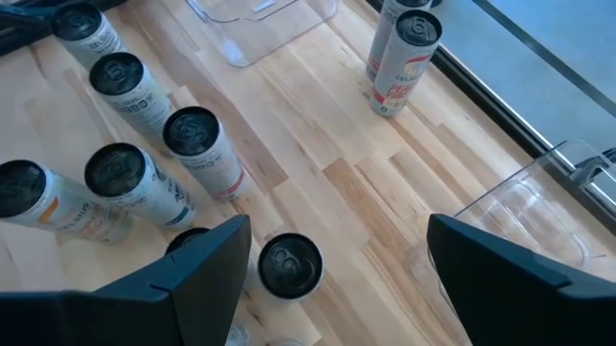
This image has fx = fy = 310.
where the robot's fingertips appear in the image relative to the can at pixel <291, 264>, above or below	above
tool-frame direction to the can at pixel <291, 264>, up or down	down
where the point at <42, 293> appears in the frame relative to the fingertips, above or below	below
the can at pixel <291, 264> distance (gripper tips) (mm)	170
